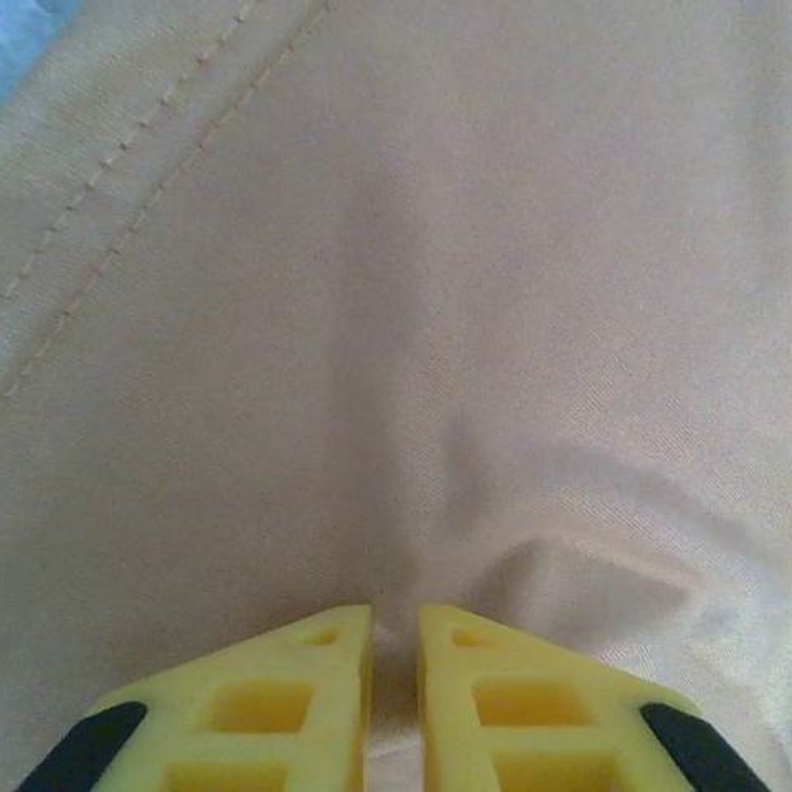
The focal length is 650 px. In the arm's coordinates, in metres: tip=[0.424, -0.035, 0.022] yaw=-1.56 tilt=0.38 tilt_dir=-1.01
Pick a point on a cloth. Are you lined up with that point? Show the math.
Cloth: at (304, 306)
Going straight down, the gripper lands at: (381, 618)
Gap right in the image: about -0.010 m
Gap up in the image: about 0.048 m
Image right, in the arm's axes = (cos(yaw), sin(yaw)) = (cos(-1.56), sin(-1.56)) = (0.011, -1.000)
Image up, in the arm's axes = (-sin(yaw), cos(yaw)) = (1.000, 0.011)
Move = gap right * image right + gap up * image up = -0.010 * (0.011, -1.000) + 0.048 * (1.000, 0.011) = (0.048, 0.011) m
Target = tip + move = (0.424, -0.035) + (0.048, 0.011) = (0.472, -0.024) m
Length of the move = sqrt(0.048^2 + 0.011^2) = 0.049 m
Lined up (within 0.02 m)? 0.049 >= 0.02, so no
